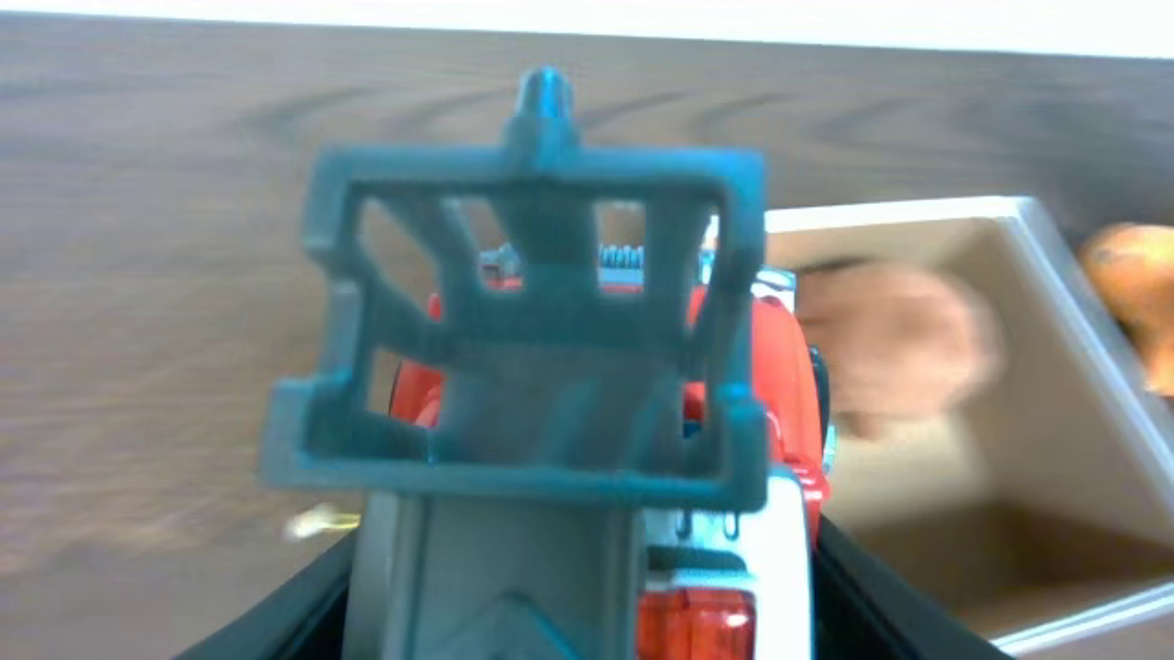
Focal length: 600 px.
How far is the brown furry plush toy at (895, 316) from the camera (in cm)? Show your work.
Physical size ≈ 7.8 cm
Opposite edges: (875, 263), (932, 412)
Size in pixels = √((932 - 875)² + (412 - 263)²) = 160 px
Depth = focal length · physical size / size in pixels = 600 · 7.8 / 160 = 29.2 cm
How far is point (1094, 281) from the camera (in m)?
0.417
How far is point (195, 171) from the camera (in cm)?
35.1
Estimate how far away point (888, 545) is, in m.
0.312
